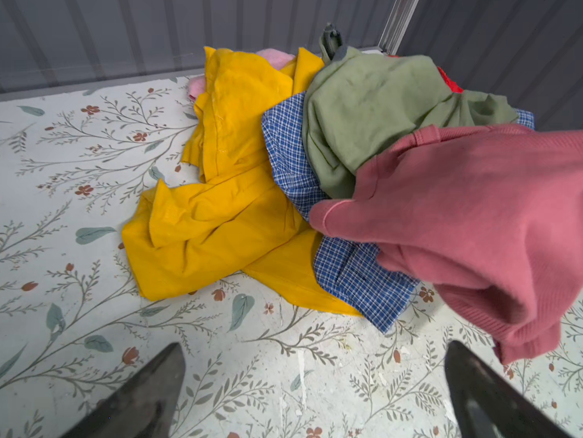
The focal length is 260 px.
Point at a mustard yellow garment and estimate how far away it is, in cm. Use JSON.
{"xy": [200, 231], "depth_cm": 26.1}
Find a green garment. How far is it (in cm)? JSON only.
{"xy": [374, 96], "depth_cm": 27.5}
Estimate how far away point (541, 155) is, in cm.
12.7
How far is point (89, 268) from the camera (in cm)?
23.8
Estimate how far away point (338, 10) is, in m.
0.558
